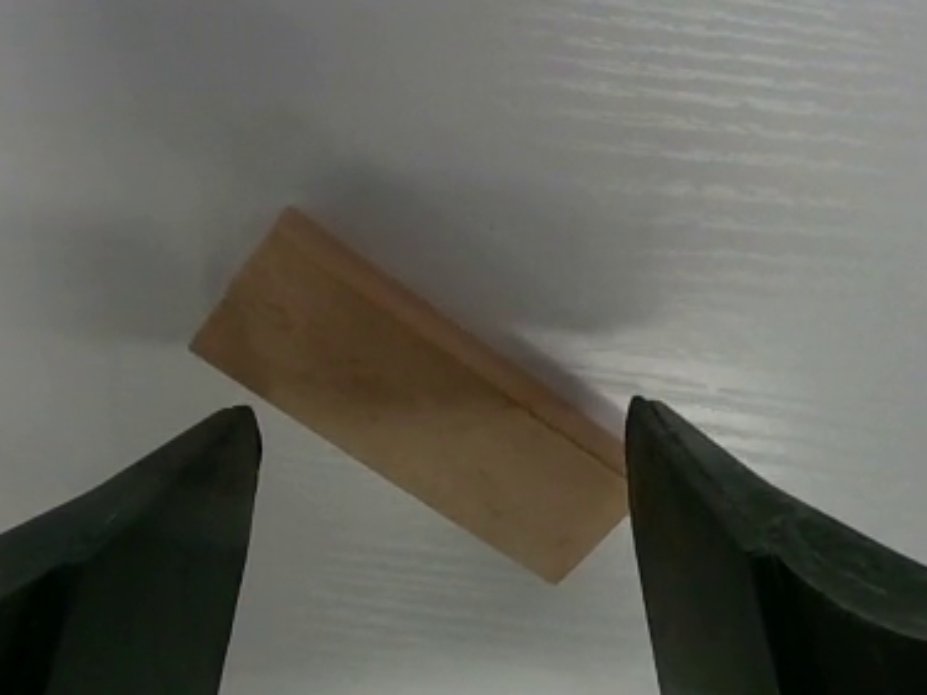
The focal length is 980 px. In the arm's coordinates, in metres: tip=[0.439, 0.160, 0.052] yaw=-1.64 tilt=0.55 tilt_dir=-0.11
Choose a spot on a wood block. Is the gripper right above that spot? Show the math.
Wood block: at (317, 332)
Where the gripper would land: (441, 400)
Offset right in the image ≈ -0.019 m
Offset up in the image ≈ 0.012 m
Image right, in the arm's axes = (cos(yaw), sin(yaw)) = (cos(-1.64), sin(-1.64)) = (-0.069, -0.998)
Image up, in the arm's axes = (-sin(yaw), cos(yaw)) = (0.998, -0.069)
Move = offset right × image right + offset up × image up = -0.019 × (-0.069, -0.998) + 0.012 × (0.998, -0.069) = (0.013, 0.018) m
New position = tip + move = (0.439, 0.160) + (0.013, 0.018) = (0.452, 0.178) m
Distance to move = √(0.013² + 0.018²) = 0.022 m
Lined up (within 0.02 m)? 0.022 ≥ 0.02, so no
